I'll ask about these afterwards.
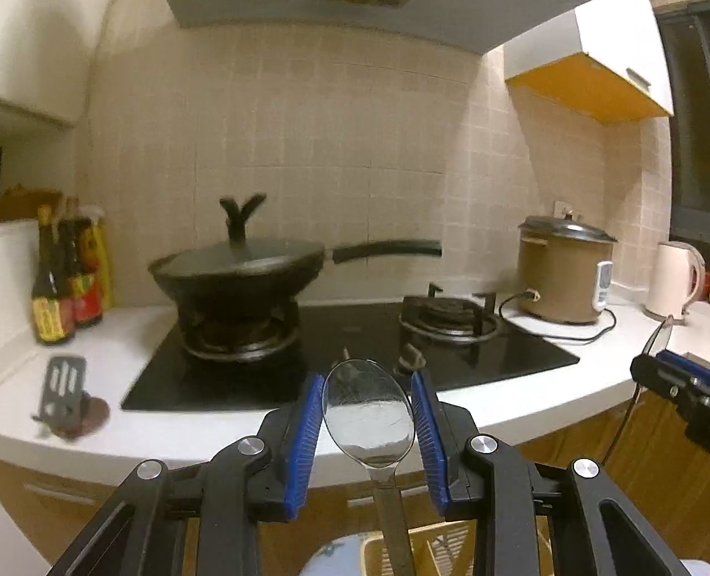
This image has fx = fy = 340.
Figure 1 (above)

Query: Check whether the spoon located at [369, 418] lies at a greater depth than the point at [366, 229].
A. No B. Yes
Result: A
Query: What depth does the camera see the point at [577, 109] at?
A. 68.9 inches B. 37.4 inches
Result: B
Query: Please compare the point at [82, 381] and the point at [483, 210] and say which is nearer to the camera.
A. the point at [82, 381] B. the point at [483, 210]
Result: A
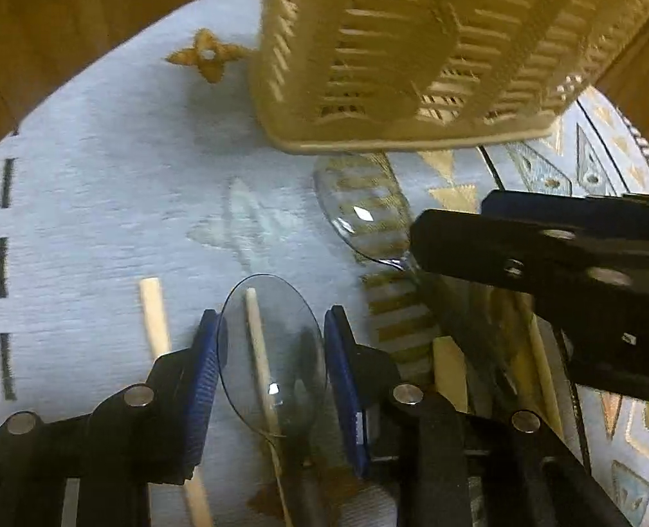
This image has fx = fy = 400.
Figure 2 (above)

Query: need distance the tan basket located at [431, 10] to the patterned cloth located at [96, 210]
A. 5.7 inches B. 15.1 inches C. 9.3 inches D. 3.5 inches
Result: A
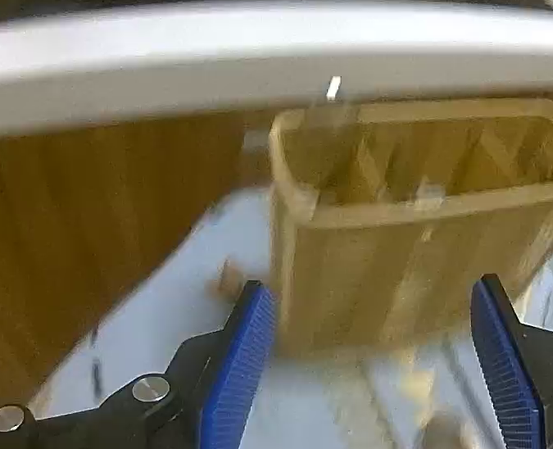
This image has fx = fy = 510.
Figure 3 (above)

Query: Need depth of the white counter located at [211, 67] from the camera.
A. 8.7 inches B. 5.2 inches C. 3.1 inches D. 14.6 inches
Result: D
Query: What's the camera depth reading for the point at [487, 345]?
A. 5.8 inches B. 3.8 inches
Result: B
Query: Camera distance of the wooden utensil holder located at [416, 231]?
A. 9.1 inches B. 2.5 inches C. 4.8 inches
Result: A
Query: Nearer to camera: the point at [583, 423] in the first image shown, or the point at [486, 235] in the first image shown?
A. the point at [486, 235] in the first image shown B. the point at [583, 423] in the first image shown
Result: B
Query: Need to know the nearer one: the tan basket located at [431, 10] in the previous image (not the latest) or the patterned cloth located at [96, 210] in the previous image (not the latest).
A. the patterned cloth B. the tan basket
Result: B
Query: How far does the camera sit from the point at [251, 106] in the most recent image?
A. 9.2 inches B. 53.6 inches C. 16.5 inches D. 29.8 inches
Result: C
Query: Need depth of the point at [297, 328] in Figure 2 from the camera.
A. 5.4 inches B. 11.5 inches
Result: A
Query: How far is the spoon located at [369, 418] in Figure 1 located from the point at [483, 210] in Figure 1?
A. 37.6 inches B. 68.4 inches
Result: A
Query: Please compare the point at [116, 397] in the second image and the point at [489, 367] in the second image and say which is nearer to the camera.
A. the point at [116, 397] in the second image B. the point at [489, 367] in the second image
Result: A
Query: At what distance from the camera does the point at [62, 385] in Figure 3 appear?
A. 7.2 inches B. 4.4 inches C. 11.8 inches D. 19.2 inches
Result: C
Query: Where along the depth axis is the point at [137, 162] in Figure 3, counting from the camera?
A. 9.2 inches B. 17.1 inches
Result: B
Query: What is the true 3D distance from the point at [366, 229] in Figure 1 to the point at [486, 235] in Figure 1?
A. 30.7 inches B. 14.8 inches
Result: B
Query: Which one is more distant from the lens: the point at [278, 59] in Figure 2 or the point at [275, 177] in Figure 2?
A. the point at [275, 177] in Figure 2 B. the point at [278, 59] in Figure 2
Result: A
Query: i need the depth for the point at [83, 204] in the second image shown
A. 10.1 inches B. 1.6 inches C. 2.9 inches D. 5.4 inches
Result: D
